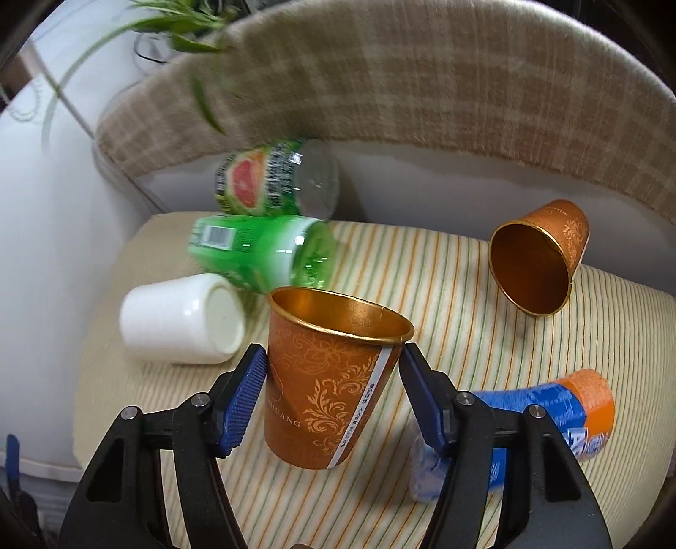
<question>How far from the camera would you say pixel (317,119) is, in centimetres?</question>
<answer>18.9 centimetres</answer>
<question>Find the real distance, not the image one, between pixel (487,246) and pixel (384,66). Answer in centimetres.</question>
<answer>16.5 centimetres</answer>
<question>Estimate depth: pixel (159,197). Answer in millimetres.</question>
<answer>385 millimetres</answer>
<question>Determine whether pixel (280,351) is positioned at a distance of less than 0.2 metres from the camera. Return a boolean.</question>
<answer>true</answer>
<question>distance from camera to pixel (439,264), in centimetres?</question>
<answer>19.7 centimetres</answer>
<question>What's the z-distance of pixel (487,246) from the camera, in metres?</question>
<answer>0.193 metres</answer>
